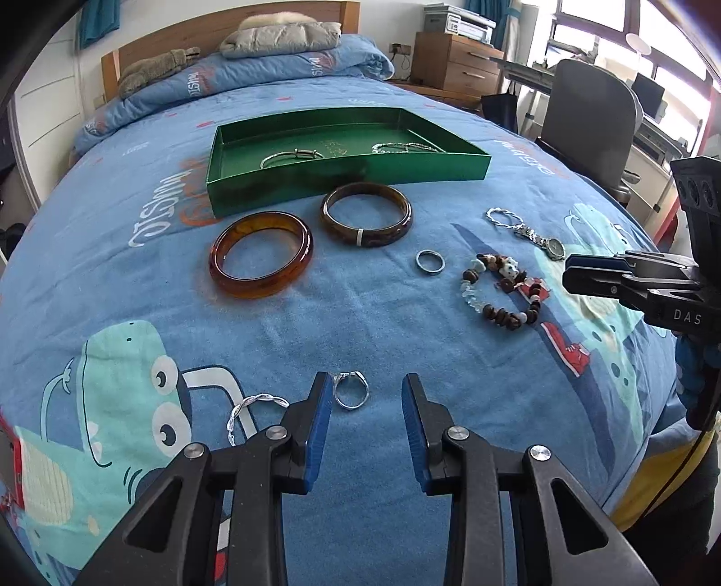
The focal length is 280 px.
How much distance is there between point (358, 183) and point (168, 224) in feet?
0.586

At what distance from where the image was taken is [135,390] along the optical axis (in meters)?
0.119

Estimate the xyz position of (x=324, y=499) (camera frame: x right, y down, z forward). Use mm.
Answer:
(-20, 90, 106)

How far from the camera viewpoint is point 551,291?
0.192 m

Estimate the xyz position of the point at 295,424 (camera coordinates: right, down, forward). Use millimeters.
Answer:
(-23, 37, 81)

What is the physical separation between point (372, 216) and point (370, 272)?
61mm

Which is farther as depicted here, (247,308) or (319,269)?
(319,269)

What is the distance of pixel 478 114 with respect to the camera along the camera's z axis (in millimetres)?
1481

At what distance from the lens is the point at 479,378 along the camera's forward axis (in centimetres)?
14.6

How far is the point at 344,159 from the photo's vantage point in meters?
0.212

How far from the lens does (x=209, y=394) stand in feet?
0.420

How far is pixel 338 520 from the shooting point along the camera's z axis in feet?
0.329

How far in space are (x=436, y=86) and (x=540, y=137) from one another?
85.1 cm

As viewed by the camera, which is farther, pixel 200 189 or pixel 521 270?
pixel 200 189

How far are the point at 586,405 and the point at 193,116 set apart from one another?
2.992 feet

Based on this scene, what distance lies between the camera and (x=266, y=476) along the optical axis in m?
0.057

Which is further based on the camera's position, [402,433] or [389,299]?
[389,299]
